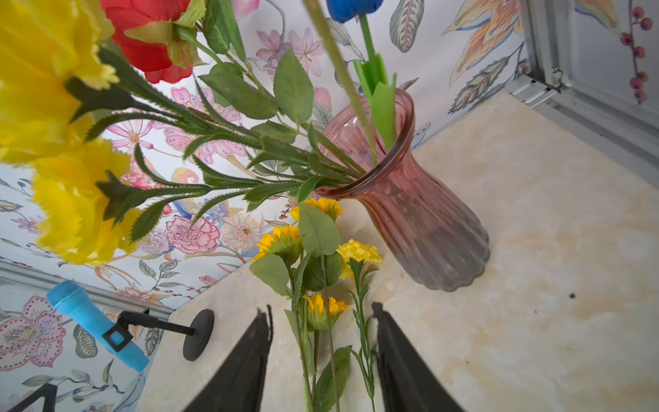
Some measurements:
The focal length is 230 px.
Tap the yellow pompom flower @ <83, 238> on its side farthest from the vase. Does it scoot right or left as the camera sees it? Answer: right
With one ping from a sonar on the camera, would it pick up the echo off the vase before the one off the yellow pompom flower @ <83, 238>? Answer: no
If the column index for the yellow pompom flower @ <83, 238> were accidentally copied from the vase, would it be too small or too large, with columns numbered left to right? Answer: too large
